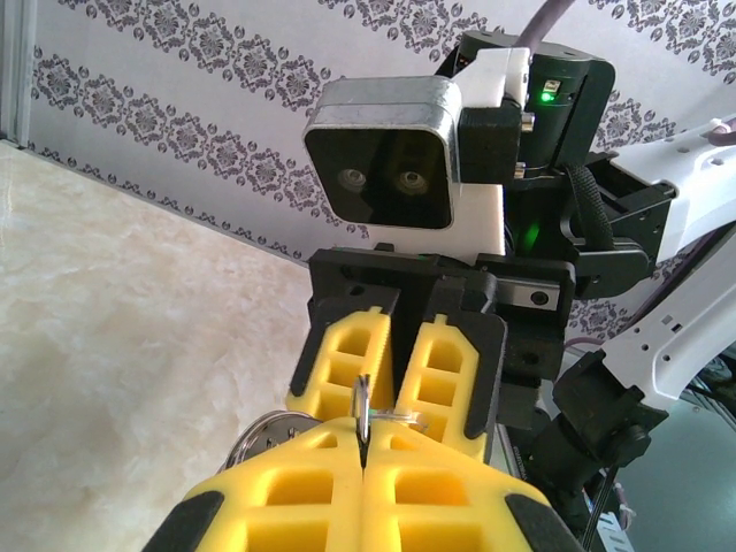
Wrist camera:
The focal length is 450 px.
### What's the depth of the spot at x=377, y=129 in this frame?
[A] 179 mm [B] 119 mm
[B] 119 mm

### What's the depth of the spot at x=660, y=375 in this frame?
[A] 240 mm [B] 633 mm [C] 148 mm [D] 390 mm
[D] 390 mm

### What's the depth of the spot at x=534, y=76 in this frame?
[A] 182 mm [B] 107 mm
[A] 182 mm

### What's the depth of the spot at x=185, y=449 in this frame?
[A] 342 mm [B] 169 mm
[A] 342 mm

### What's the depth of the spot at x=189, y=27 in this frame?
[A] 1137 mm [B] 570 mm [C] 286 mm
[B] 570 mm

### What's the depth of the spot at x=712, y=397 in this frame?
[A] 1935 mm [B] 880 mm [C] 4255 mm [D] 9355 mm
[B] 880 mm

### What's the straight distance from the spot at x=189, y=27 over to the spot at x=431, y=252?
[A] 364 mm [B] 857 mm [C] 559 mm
[C] 559 mm

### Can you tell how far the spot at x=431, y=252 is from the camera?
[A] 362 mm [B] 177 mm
[B] 177 mm

